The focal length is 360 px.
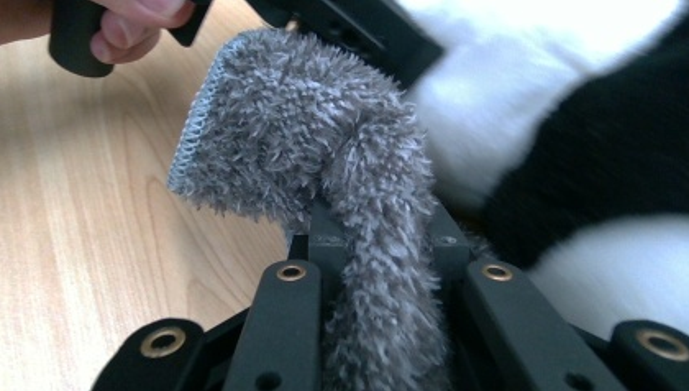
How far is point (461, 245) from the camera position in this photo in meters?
0.079

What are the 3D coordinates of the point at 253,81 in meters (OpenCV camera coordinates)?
(-0.024, -0.030, 0.095)

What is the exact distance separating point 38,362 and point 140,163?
90mm

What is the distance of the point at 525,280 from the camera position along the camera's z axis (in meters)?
0.070

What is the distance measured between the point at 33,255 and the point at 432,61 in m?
0.178

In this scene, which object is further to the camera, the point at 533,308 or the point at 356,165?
the point at 356,165

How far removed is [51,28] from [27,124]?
0.218ft

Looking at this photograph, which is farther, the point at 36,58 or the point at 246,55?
the point at 36,58

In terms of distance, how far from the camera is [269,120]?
9.4cm

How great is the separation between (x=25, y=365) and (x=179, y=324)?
4.55 inches

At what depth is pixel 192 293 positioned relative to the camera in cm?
14.1

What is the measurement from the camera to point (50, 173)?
17.1 cm

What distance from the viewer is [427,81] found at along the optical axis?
120 millimetres

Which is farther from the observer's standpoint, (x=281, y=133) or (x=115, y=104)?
(x=115, y=104)

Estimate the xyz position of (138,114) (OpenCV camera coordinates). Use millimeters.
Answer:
(-111, -44, 191)

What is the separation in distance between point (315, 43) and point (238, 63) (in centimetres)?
2.2

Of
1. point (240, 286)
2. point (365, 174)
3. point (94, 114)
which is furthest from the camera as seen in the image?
point (94, 114)

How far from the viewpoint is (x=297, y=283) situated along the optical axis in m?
0.069

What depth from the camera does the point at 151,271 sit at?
146mm

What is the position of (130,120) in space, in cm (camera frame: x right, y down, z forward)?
(-11.4, -4.0, 18.8)

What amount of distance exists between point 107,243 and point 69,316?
31 mm

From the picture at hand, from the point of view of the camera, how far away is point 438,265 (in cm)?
7.9

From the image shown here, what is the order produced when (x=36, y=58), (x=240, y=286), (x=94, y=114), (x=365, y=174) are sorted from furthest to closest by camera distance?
1. (x=36, y=58)
2. (x=94, y=114)
3. (x=240, y=286)
4. (x=365, y=174)
